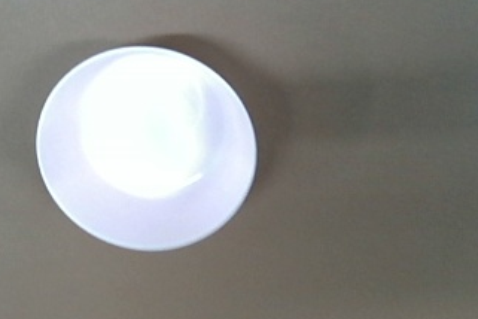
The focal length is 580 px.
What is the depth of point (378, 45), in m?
0.327
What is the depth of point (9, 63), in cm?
34.3
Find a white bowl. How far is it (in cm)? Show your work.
Pixel: (145, 142)
Edge pixels: (37, 148), (255, 148)
Span in pixels = 255 - 37 = 218 px
Physical span ≈ 12.0 cm
Distance = focal length · physical span / span in pixels = 580 · 12.0 / 218 = 31.9 cm
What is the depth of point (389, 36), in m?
0.324
